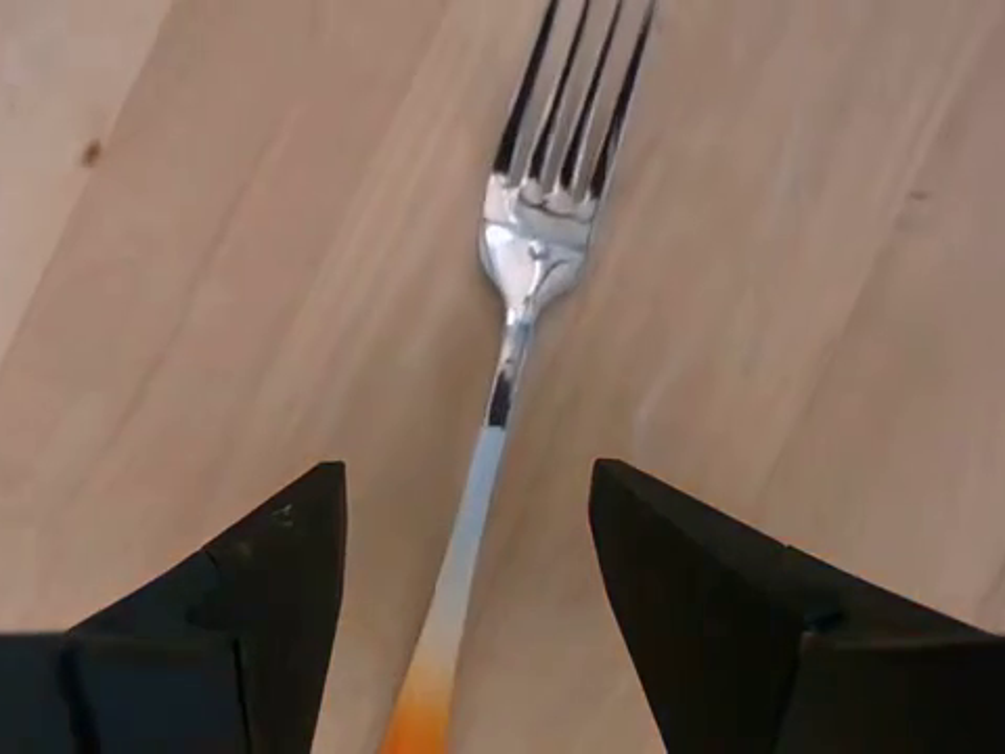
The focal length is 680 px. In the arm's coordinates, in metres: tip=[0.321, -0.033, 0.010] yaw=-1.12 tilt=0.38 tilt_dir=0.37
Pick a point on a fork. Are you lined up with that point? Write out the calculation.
Fork: pixel (511, 336)
Where the gripper would land: (464, 494)
Error right in the picture ≈ 0.009 m
Error up in the picture ≈ 0.028 m
Picture right, in the arm's axes = (cos(yaw), sin(yaw)) = (cos(-1.12), sin(-1.12)) = (0.436, -0.900)
Picture up, in the arm's axes = (-sin(yaw), cos(yaw)) = (0.900, 0.436)
Move = error right * picture right + error up * picture up = 0.009 * (0.436, -0.900) + 0.028 * (0.900, 0.436) = (0.029, 0.004) m
Goal = tip + move = (0.321, -0.033) + (0.029, 0.004) = (0.350, -0.029) m
Length of the move = sqrt(0.029^2 + 0.004^2) = 0.029 m
Lined up (within 0.02 m)? 0.029 >= 0.02, so no
